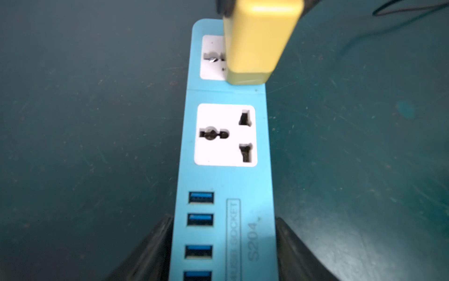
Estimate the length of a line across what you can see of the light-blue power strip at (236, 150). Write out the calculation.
Real span ≈ 4.9 cm
Edge pixels: (180, 150), (269, 150)
Span in pixels = 269 - 180 = 89 px
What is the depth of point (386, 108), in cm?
11.5
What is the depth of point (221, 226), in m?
0.075
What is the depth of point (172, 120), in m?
0.127
